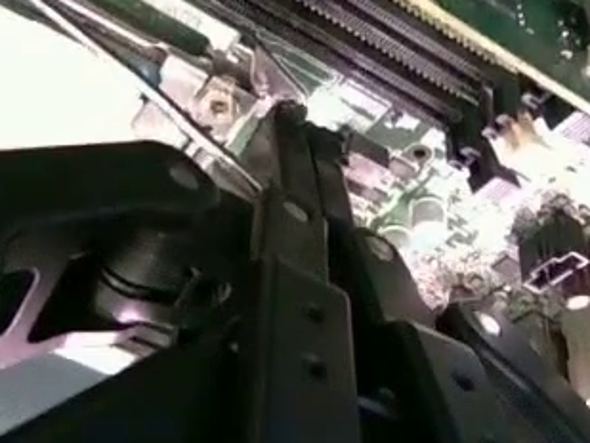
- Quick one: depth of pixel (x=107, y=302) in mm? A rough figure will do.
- 106 mm
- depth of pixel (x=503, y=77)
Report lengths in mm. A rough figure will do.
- 150 mm
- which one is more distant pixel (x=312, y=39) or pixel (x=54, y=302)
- Pixel (x=312, y=39)
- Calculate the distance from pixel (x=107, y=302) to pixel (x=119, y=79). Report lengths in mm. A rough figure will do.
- 63 mm
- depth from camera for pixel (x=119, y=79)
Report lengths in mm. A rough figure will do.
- 153 mm
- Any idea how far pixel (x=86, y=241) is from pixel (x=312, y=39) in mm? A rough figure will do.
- 70 mm
